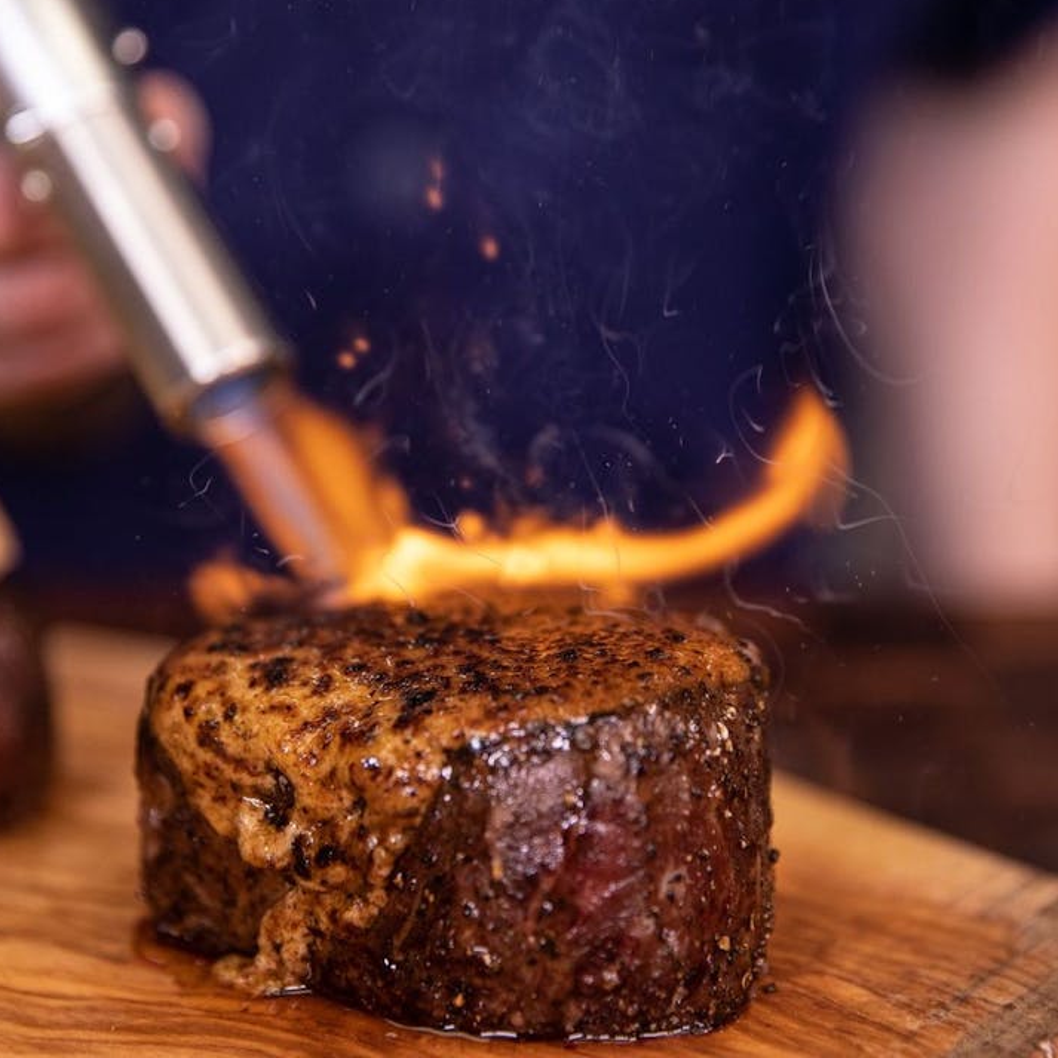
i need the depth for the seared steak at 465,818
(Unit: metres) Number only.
0.323

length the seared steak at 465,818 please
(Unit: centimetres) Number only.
8.0

